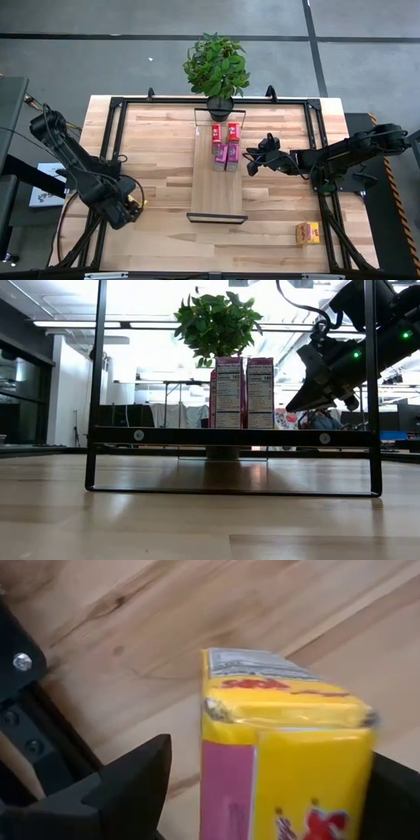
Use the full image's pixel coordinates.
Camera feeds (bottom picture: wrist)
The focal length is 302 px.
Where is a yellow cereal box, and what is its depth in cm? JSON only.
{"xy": [283, 763], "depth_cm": 6.6}
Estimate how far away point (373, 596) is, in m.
0.170
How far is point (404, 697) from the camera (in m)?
0.188
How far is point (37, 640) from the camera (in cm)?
17.0
